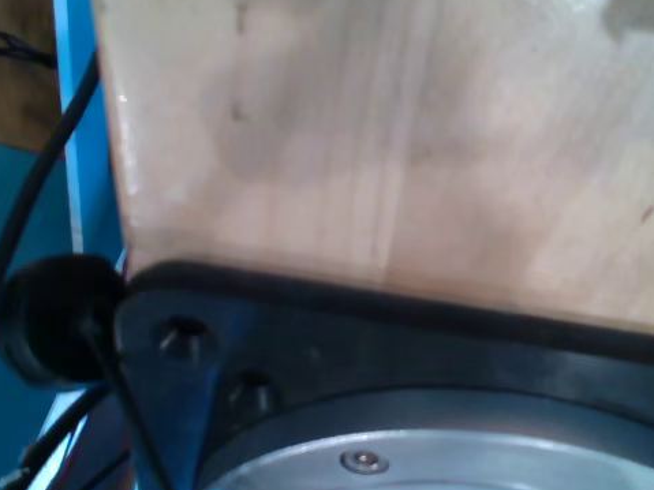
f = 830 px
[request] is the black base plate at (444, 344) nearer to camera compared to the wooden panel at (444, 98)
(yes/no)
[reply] No.
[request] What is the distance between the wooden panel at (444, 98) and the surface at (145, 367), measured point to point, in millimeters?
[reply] 78 millimeters.
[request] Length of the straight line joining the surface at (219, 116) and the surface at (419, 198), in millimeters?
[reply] 32 millimeters.
